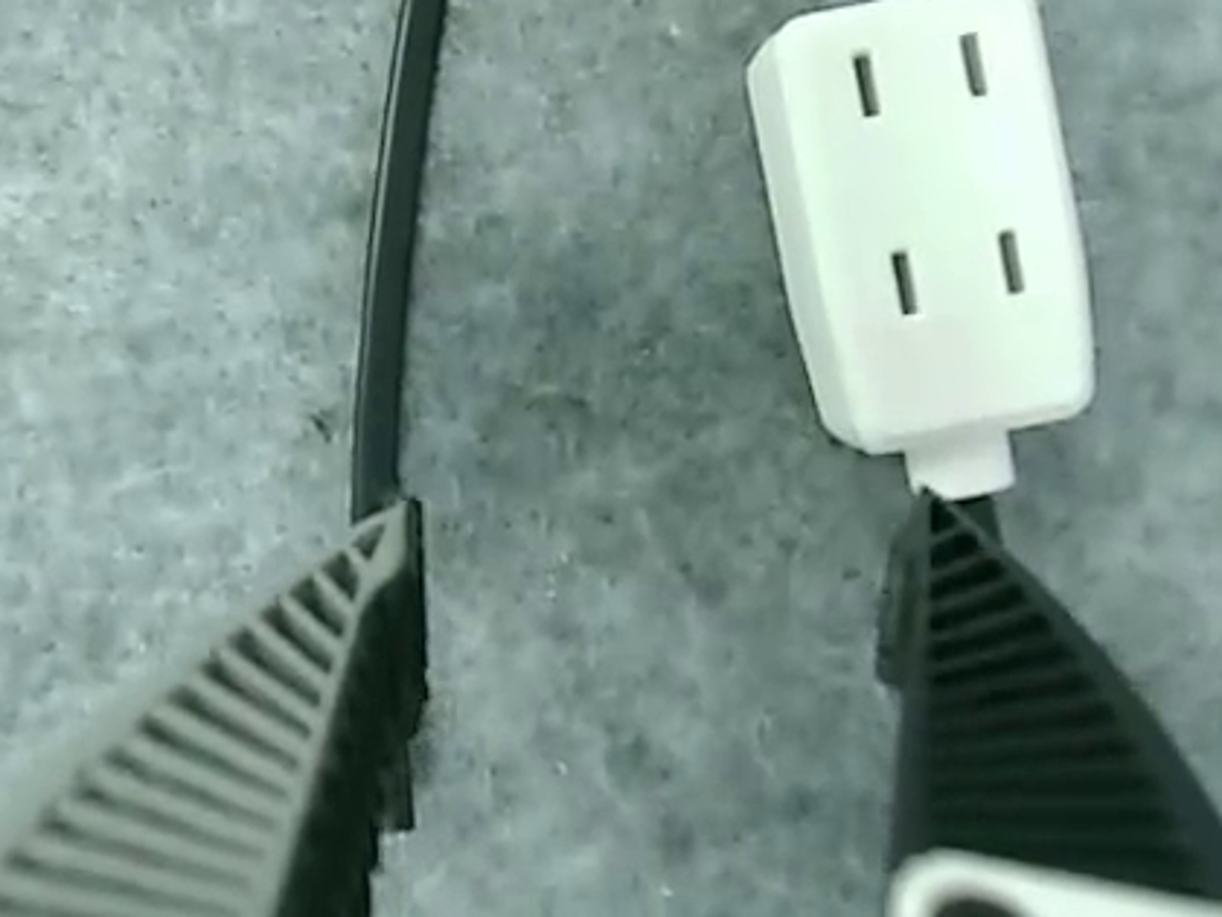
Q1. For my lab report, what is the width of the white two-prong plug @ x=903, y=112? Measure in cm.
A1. 3.2 centimeters

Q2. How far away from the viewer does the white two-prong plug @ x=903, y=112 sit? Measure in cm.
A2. 14.4 centimeters

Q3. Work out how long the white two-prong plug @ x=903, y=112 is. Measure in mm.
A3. 57 millimeters

